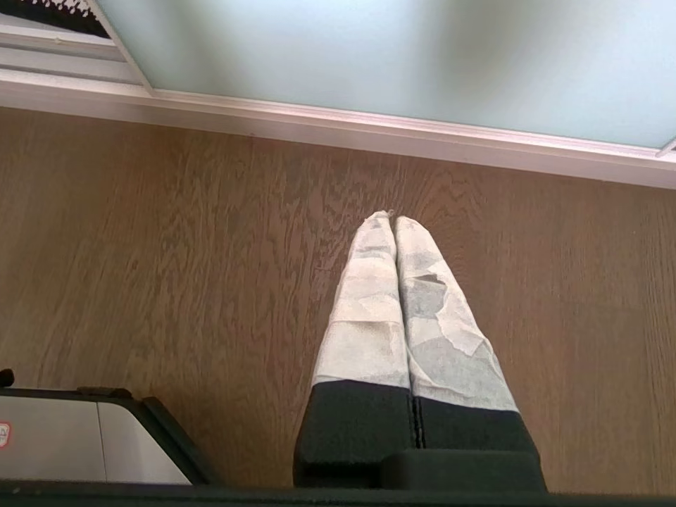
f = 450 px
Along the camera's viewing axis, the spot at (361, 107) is 70.3 centimeters out.
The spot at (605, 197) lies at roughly 76.0 centimeters from the camera.
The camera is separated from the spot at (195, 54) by 64.6 centimeters.
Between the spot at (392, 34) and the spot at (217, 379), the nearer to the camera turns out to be the spot at (392, 34).
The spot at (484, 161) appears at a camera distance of 77.1 centimeters.
